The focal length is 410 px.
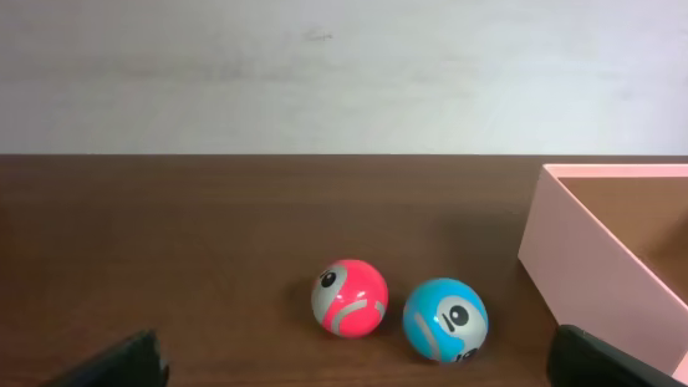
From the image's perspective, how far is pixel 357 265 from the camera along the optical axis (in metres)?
0.298

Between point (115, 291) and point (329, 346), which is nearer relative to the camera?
point (329, 346)

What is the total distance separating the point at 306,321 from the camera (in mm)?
323

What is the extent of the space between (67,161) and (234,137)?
24.3 cm

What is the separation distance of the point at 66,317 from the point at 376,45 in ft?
1.519

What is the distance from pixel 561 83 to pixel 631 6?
12.4 centimetres

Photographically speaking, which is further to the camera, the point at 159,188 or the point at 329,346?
the point at 159,188

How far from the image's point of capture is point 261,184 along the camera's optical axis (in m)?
0.537

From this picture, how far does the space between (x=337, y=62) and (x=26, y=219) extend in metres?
0.419

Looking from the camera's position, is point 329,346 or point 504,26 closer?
point 329,346

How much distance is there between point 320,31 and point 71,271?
1.314 feet

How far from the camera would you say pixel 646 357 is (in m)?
0.224

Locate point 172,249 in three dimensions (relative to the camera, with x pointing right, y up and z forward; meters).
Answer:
(-0.172, -0.057, 0.411)

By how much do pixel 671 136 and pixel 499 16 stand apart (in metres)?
0.349

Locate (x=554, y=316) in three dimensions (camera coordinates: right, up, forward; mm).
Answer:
(174, -102, 323)

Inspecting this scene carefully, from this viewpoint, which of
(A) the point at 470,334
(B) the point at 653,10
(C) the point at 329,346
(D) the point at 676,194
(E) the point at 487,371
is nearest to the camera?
(A) the point at 470,334

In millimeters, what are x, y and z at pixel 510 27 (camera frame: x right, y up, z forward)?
(226, 224, 542)

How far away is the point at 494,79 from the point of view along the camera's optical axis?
57.5 centimetres

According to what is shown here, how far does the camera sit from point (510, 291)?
35.1 cm

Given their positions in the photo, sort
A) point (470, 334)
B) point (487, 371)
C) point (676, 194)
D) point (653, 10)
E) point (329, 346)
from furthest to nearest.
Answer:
point (653, 10) > point (676, 194) > point (329, 346) > point (487, 371) > point (470, 334)

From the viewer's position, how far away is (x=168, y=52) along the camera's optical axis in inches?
22.10

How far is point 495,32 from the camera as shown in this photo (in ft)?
1.790

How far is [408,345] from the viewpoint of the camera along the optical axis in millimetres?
300
